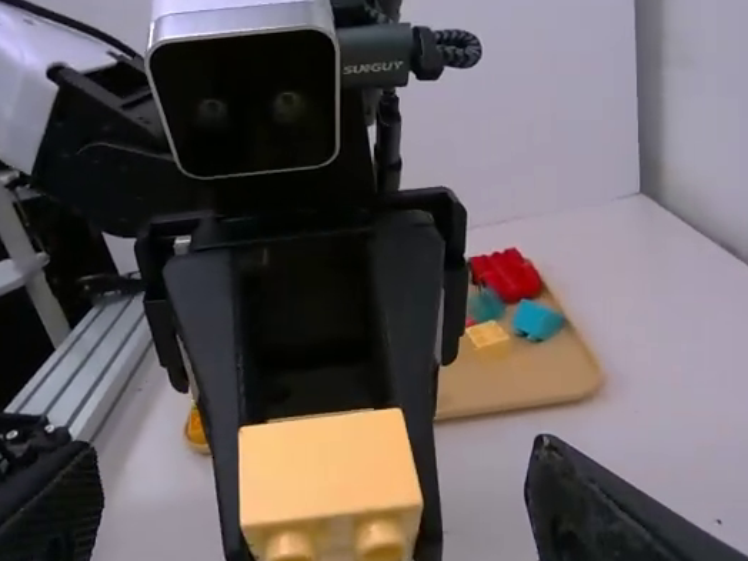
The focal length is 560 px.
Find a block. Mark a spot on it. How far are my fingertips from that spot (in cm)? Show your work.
Where the fingertips would meet: at (311, 468), depth: about 9.5 cm
Block: at (330, 487), depth: about 9.7 cm
Forward = object depth - fingertip depth = 9.7 - 9.5 = 0.2 cm
Right of the fingertips: about 0.3 cm
Down from the fingertips: about 0.4 cm
Distance = sqrt(forward^2 + right^2 + down^2) = sqrt(0.2^2 + 0.3^2 + 0.4^2) = 0.5 cm
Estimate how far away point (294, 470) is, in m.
0.10
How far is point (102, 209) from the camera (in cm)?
24.1
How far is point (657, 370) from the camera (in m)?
0.46
